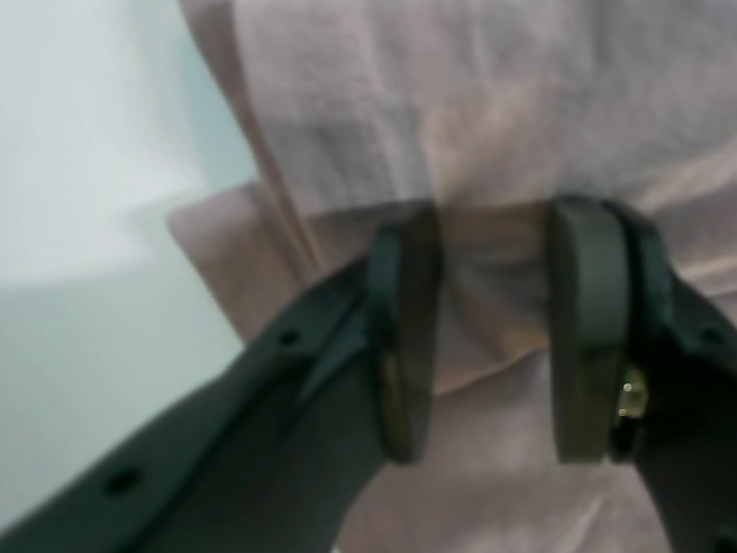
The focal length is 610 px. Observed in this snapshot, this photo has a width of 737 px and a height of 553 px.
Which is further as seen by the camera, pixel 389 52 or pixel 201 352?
pixel 201 352

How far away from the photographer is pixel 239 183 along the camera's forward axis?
0.124m

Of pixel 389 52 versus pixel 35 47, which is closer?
pixel 389 52

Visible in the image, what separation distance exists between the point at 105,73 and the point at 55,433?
3.58 inches

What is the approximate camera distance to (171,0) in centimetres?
12.1

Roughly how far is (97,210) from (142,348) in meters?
0.032

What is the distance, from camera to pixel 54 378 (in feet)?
0.541

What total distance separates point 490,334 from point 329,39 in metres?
0.056

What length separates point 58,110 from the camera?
0.455 feet

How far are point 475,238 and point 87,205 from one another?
85mm

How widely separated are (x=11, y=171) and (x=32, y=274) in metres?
0.023

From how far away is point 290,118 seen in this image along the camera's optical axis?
10.3 centimetres

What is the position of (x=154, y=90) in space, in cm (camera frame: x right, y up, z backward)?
(-3.9, 3.5, -12.9)

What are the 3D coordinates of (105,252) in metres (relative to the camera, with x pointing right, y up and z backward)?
(-0.054, 0.005, -0.147)

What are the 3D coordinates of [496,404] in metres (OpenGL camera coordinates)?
(0.024, -0.024, -0.114)

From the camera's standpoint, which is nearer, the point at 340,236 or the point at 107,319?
the point at 340,236

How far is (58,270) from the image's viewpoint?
0.153 m

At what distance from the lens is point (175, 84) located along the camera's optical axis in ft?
0.415

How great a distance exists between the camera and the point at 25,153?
0.145 metres

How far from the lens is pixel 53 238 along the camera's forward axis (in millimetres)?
150

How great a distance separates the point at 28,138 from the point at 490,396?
0.108m
